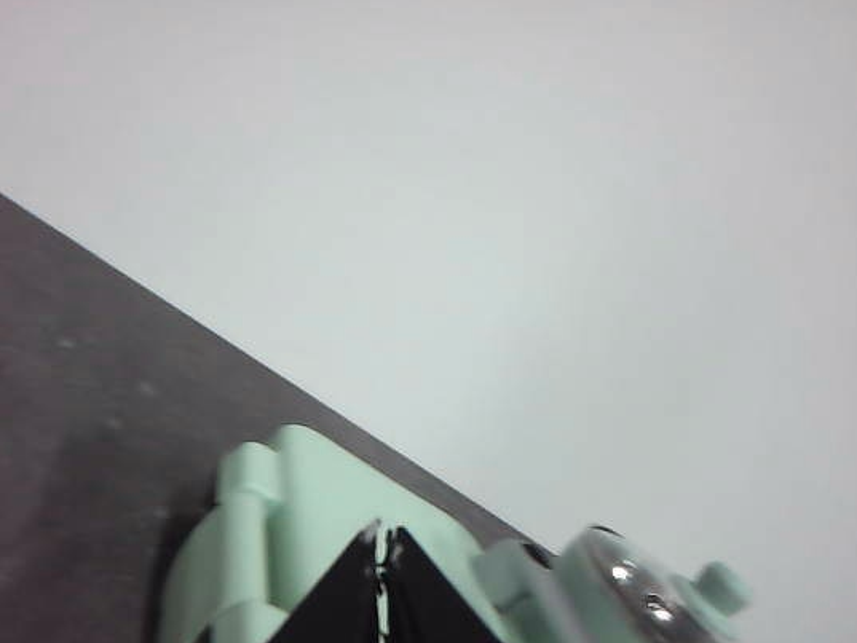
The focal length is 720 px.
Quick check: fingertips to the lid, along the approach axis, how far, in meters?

0.246

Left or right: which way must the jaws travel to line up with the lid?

right

